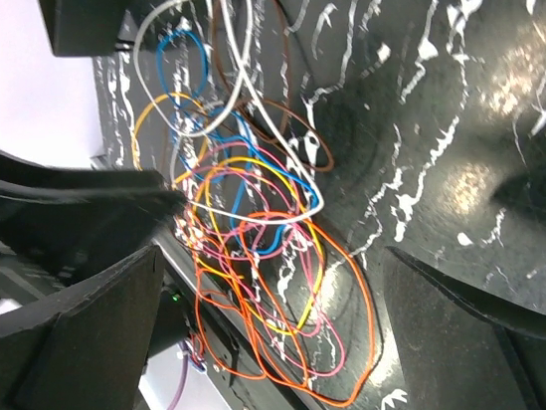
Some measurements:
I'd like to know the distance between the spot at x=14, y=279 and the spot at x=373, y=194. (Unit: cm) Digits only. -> 17.7
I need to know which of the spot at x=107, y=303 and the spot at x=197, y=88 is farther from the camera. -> spot at x=197, y=88
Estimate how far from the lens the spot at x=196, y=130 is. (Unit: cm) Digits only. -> 32.7
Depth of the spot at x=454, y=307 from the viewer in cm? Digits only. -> 8.7
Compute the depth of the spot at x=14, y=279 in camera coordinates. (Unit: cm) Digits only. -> 17.7
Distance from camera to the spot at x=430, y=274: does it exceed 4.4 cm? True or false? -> True
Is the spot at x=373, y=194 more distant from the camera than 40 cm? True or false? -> False
